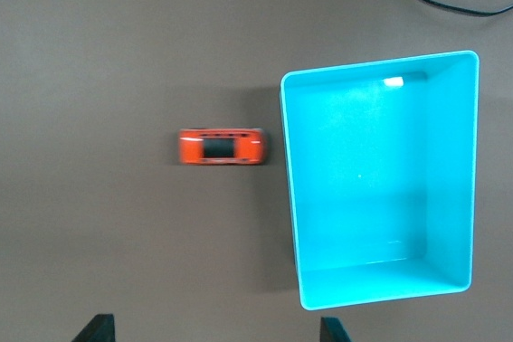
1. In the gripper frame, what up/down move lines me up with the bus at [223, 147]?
0.091 metres up
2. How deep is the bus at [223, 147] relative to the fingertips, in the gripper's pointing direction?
about 0.336 metres
